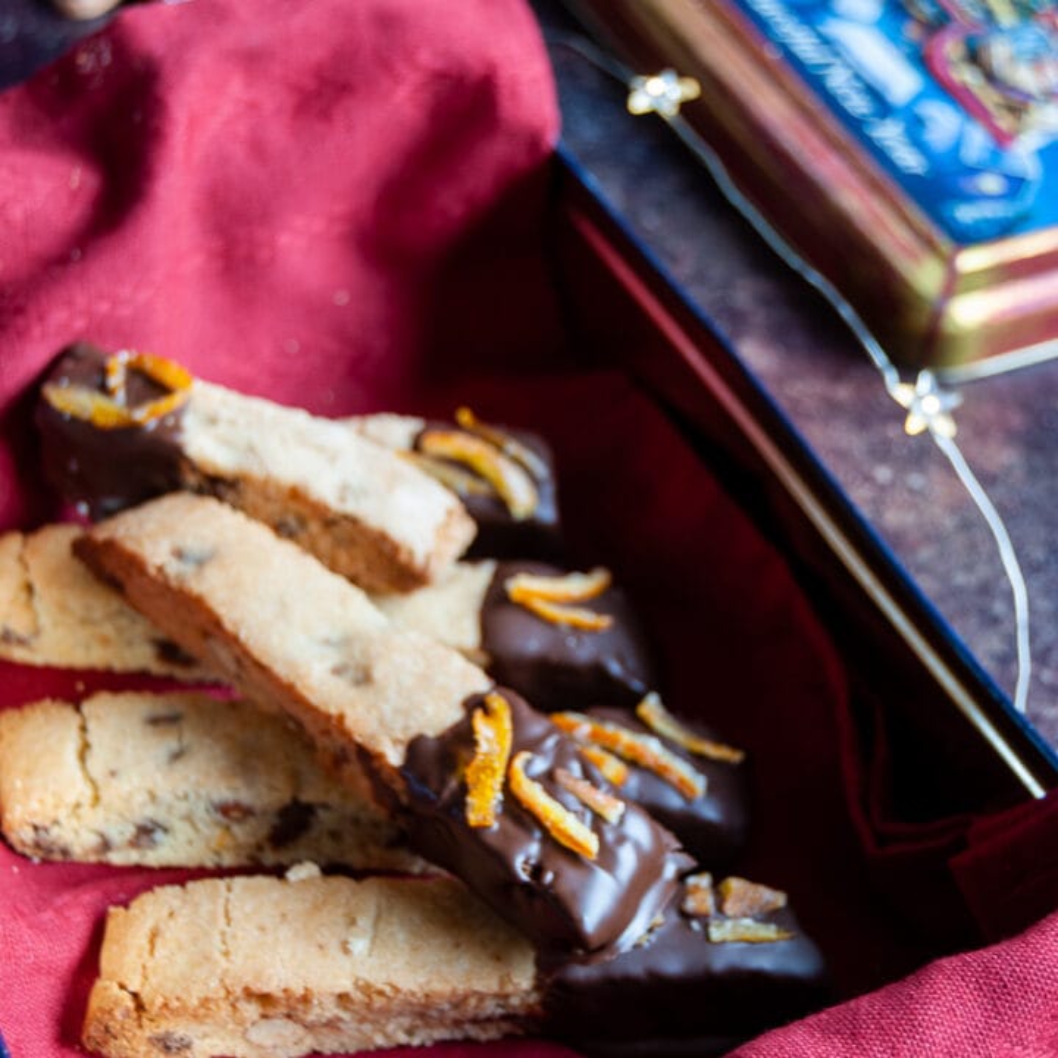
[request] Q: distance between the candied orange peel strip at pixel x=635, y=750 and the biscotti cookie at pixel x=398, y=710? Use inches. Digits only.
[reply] 1.6
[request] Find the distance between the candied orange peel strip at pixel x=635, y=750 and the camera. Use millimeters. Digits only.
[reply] 333
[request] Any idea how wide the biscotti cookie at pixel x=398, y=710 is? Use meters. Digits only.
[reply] 0.020
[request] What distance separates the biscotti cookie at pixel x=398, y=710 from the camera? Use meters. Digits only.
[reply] 0.314
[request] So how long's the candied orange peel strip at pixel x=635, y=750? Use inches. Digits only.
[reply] 1.0
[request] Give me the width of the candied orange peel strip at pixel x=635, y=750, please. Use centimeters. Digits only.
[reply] 0.4
